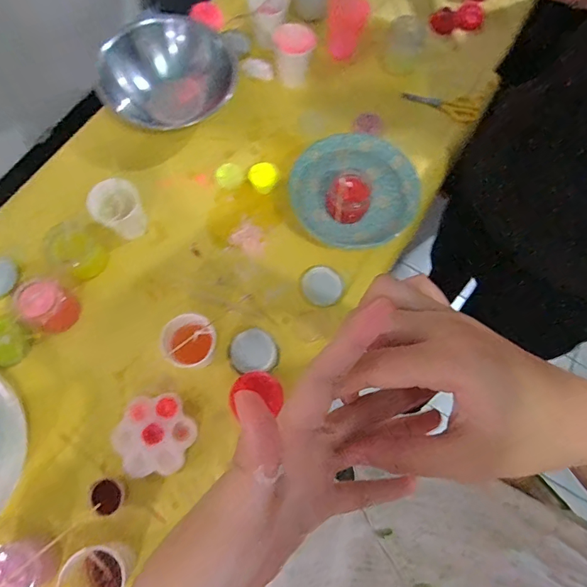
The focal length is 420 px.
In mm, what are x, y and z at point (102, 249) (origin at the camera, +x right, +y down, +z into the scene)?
(-307, -70, 678)

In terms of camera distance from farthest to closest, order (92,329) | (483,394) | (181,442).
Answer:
1. (92,329)
2. (181,442)
3. (483,394)

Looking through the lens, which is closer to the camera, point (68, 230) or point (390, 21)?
point (68, 230)

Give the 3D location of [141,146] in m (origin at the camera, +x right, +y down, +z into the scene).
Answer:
(-0.288, -0.277, 0.798)

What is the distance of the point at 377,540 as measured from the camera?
1.108ft

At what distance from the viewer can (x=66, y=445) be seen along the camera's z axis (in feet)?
2.045

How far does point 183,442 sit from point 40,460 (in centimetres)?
20.8

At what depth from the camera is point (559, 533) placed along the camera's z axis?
0.840 feet

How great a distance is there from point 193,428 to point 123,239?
32.7 centimetres

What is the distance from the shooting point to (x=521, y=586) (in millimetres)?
228

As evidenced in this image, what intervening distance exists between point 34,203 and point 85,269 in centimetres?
17.9

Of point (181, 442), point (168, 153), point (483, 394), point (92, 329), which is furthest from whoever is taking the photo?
point (168, 153)

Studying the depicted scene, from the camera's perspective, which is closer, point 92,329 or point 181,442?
point 181,442

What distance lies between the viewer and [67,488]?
0.603 m

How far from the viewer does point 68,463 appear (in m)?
0.615

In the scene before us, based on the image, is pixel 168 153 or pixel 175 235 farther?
pixel 168 153

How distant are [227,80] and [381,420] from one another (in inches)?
29.89

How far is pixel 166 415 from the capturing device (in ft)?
2.012

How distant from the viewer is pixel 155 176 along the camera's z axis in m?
0.720

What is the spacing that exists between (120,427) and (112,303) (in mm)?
198

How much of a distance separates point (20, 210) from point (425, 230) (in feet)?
2.805

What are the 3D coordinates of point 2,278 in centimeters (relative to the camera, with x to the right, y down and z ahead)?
(-48.2, -2.5, 70.0)

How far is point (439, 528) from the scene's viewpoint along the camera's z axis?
0.322 m
